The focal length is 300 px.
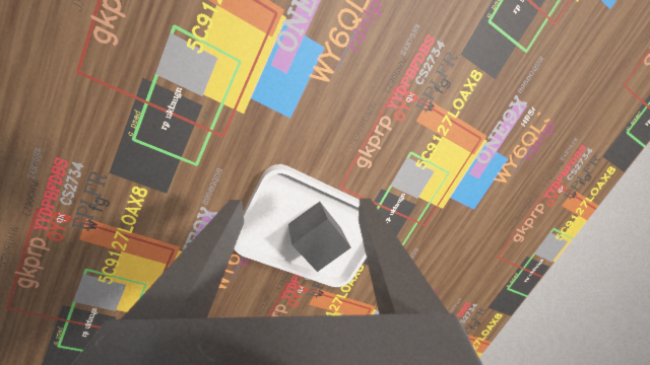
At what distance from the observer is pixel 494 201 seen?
0.301 meters

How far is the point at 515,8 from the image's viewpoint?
0.784 ft

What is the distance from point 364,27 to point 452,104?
9.9 cm

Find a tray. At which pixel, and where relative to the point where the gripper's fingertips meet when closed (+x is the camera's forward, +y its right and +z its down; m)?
(283, 209), offset (0.080, -0.021, 0.007)

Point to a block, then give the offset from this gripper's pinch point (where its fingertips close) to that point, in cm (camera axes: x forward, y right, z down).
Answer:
(318, 236), offset (5.6, 0.9, 2.6)

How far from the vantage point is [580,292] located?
1451 millimetres

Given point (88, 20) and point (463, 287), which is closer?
point (88, 20)

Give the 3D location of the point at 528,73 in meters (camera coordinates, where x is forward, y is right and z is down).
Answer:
(0.260, 0.175, -0.094)

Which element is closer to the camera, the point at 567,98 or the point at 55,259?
the point at 55,259

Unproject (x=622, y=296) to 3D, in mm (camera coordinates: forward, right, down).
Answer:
(1528, 1497, 576)

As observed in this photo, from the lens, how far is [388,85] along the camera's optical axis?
24.0 cm

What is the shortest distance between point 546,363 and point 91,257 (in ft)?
6.953

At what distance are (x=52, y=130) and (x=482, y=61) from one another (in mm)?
324

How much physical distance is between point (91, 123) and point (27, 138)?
4.2 centimetres

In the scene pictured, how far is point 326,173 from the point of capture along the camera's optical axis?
25.6cm

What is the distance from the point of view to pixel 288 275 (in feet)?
0.929

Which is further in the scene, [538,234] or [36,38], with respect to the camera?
[538,234]

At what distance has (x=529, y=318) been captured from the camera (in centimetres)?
144.4

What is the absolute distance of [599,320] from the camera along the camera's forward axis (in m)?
1.562
